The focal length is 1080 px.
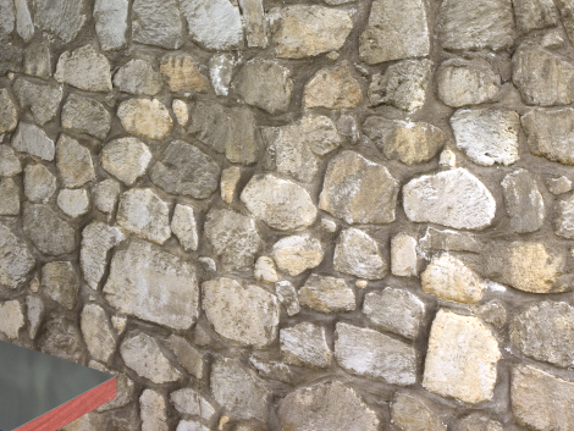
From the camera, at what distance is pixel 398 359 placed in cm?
264

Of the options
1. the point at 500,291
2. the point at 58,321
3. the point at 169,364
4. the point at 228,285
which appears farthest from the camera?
the point at 58,321

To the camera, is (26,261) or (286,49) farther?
(26,261)

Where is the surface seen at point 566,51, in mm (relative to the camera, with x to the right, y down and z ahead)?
(568, -336, 2249)

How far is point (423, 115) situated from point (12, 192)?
138 centimetres

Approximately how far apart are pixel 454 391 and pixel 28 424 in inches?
43.6

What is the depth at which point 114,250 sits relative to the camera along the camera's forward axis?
3.05 m

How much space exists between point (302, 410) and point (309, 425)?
39 mm

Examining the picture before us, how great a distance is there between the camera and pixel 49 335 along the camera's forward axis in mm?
3267

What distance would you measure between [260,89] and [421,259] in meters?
0.56

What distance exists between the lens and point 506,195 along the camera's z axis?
7.86 feet

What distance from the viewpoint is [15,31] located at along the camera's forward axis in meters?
3.08

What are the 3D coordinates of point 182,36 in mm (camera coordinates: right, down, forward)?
(-269, -462, 2760)

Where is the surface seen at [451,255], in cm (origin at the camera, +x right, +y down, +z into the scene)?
(36, 9, 249)

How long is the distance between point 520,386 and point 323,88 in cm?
79

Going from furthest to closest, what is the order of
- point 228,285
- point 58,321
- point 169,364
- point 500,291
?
point 58,321
point 169,364
point 228,285
point 500,291

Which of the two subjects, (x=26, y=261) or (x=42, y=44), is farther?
(x=26, y=261)

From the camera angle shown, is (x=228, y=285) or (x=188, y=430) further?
(x=188, y=430)

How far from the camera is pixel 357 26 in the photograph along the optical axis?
8.18 feet

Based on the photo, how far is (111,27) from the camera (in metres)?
2.87

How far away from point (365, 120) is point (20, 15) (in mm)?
1146

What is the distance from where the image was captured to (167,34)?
2.78 meters

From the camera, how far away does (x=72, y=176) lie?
307 cm
